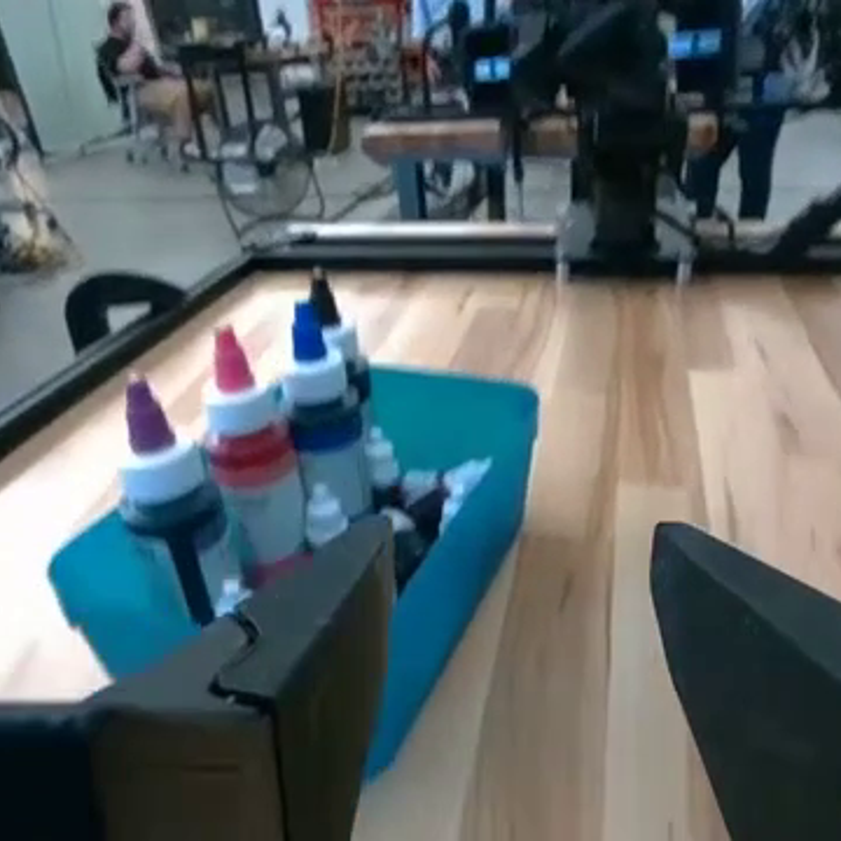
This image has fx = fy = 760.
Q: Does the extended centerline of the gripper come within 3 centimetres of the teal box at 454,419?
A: no
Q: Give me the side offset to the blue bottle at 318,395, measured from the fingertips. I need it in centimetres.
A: To be in line with the blue bottle at 318,395, the fingertips should slide 7.1 centimetres left.
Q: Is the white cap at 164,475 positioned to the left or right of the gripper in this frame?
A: To grasp the white cap at 164,475, the jaws have to slide left.
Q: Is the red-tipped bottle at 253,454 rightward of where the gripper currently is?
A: no
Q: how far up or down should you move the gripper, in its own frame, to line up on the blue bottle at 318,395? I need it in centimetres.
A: The TCP, moving up or down in the gripper's frame to center on the blue bottle at 318,395, needs to go 3.8 centimetres down.
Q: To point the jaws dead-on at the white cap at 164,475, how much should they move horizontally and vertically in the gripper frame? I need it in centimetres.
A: To line the gripper up with the white cap at 164,475 in its own frame, it should move 11.0 centimetres left and 4.4 centimetres down.
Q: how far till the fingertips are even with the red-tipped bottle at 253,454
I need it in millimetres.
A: Looking down the gripper's axis, the fingertips are behind the red-tipped bottle at 253,454 by 174 millimetres.
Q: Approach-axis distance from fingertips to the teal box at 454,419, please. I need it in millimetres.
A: Moving straight along its axis, the tool tip reaches the level of the teal box at 454,419 after 249 millimetres.
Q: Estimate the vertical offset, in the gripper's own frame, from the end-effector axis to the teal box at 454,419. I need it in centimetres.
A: For the arm to point straight at the teal box at 454,419, its up/down shift in the gripper's own frame is 6.6 centimetres down.
